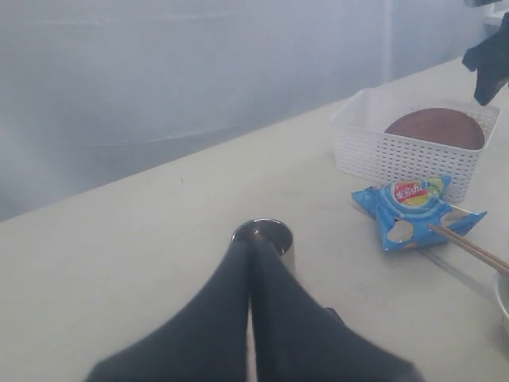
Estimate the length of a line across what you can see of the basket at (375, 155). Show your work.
True span: about 21.6 cm
Edges: (332, 117), (478, 156)
Apparent span = sqrt((478 - 332)^2 + (156 - 117)^2) = 151 px
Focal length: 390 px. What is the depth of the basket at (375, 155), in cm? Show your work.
Distance from the camera = focal length * true span / apparent span = 390 * 21.6 / 151 = 55.8 cm
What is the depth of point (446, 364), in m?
0.360
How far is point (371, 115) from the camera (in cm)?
71.3
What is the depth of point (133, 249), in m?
0.536
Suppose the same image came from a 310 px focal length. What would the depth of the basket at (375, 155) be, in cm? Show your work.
Distance from the camera = focal length * true span / apparent span = 310 * 21.6 / 151 = 44.3 cm
